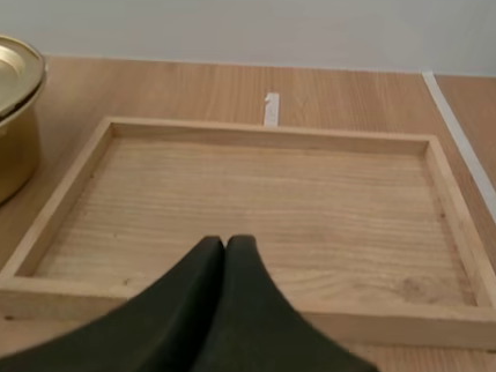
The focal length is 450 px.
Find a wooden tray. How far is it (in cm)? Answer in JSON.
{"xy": [358, 217], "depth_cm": 29.4}
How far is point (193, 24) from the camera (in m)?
0.462
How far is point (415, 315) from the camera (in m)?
0.220
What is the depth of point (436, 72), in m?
0.483
